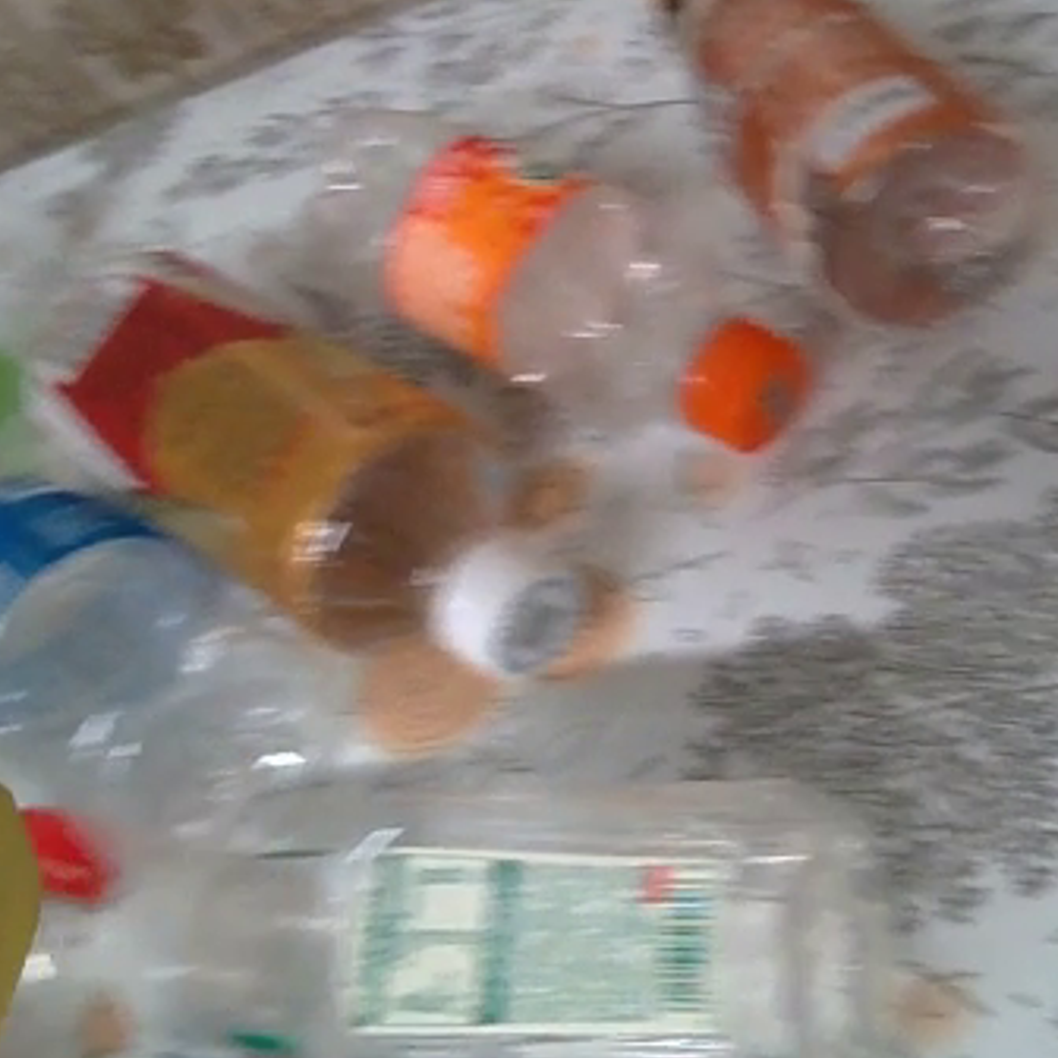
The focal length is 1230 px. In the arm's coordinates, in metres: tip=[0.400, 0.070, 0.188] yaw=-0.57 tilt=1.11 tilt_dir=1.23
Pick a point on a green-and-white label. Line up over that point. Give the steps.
Green-and-white label: at (508, 936)
Going straight down, the gripper lands at: (1042, 1052)
Error right in the picture ≈ -0.077 m
Error up in the picture ≈ 0.017 m
Picture right, in the arm's axes = (cos(yaw), sin(yaw)) = (cos(-0.57), sin(-0.57)) = (0.842, -0.540)
Picture up, in the arm's axes = (-sin(yaw), cos(yaw)) = (0.540, 0.842)
Move = error right × picture right + error up × picture up = -0.077 × (0.842, -0.540) + 0.017 × (0.540, 0.842) = (-0.056, 0.056) m
Goal = tip + move = (0.400, 0.070) + (-0.056, 0.056) = (0.344, 0.126) m
Length of the move = √((-0.056)² + 0.056²) = 0.079 m
Lined up before moving (within 0.02 m)? 0.079 ≥ 0.02, so no
